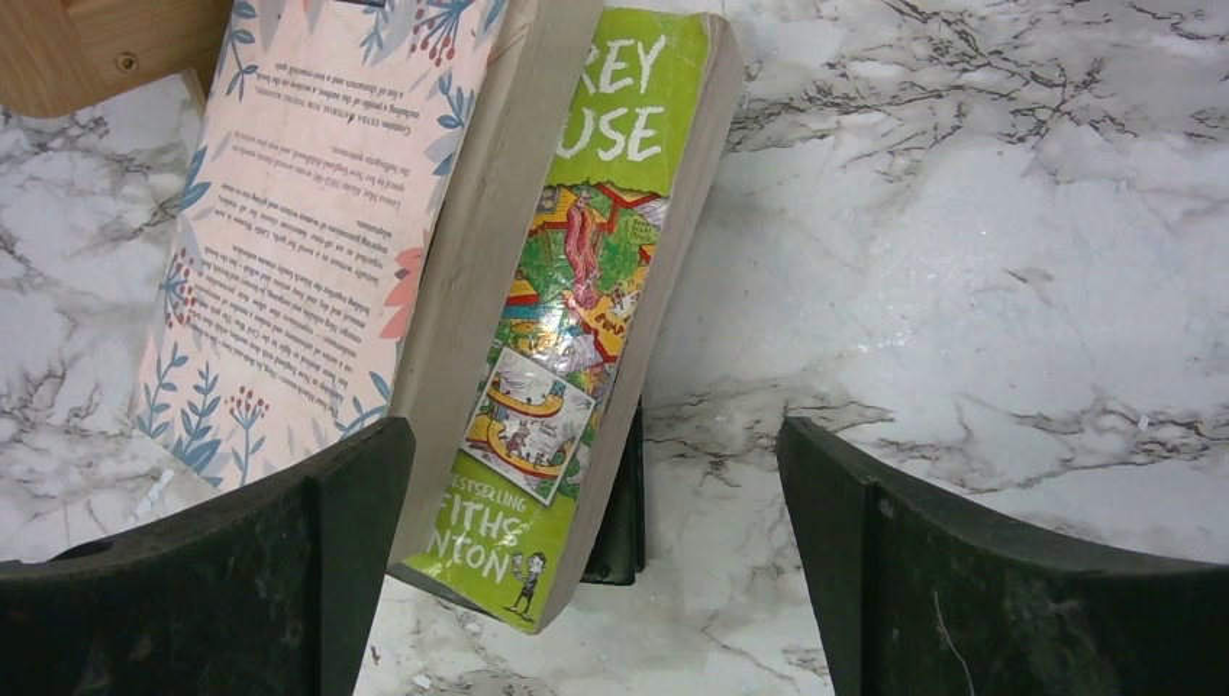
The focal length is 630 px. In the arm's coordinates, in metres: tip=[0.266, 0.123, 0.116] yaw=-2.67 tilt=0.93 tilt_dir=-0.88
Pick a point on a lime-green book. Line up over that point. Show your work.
Lime-green book: at (658, 87)
Where the gripper would land: (673, 404)
Gap right in the image ~ 0.009 m, after correcting for the viewing angle (in raw pixels, the point is left of the landing spot)
Gap up in the image ~ 0.097 m
Image right, in the arm's axes = (cos(yaw), sin(yaw)) = (cos(-2.67), sin(-2.67)) = (-0.891, -0.454)
Image up, in the arm's axes = (-sin(yaw), cos(yaw)) = (0.454, -0.891)
Move = gap right * image right + gap up * image up = 0.009 * (-0.891, -0.454) + 0.097 * (0.454, -0.891) = (0.036, -0.091) m
Goal = tip + move = (0.266, 0.123) + (0.036, -0.091) = (0.302, 0.032) m
Length of the move = sqrt(0.036**2 + (-0.091)**2) = 0.098 m
Lined up before the move (within 0.02 m)? 0.098 >= 0.02, so no
